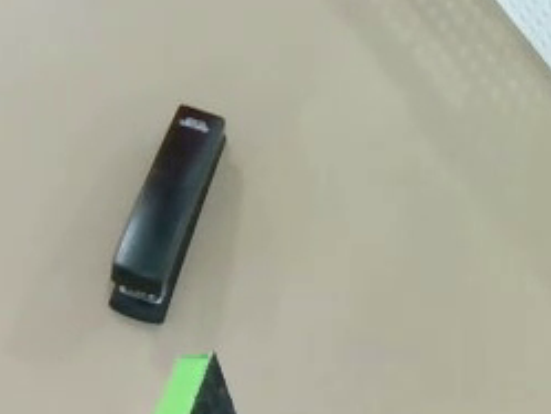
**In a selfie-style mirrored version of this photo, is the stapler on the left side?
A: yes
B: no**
B

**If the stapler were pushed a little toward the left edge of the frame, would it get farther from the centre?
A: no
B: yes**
B

